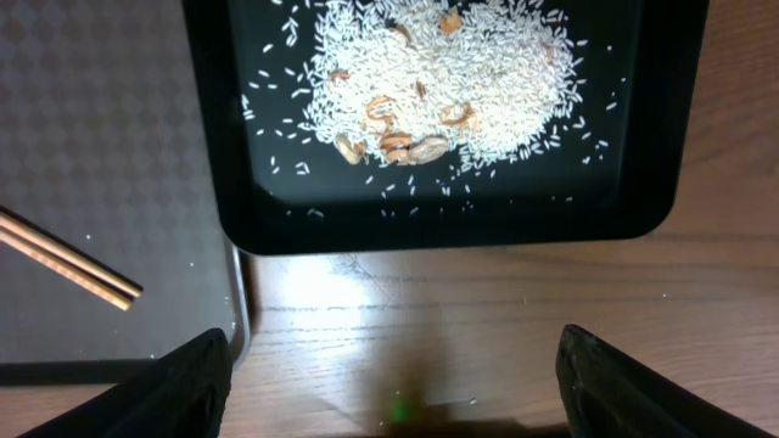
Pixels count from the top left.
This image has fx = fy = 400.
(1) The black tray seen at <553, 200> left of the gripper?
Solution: Nope.
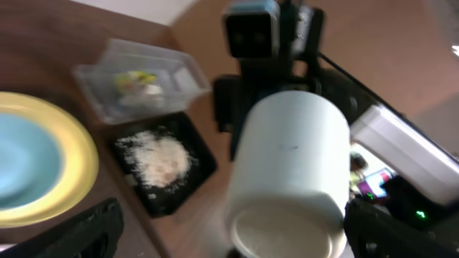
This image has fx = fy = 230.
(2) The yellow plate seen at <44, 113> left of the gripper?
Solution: Yep.
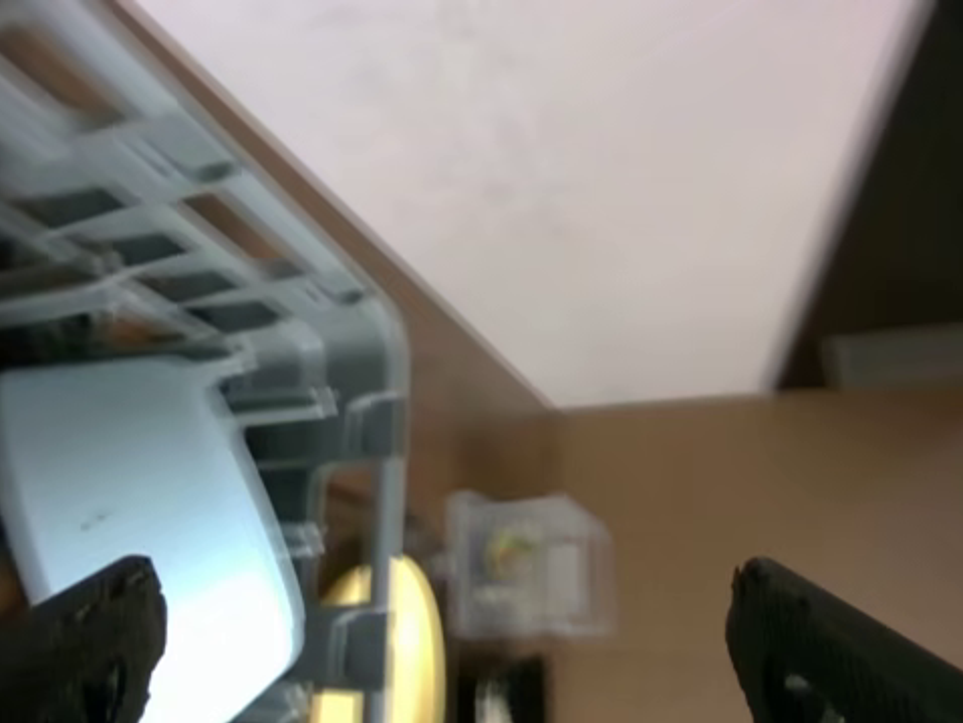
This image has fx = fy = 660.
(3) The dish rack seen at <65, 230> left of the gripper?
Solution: Yep.
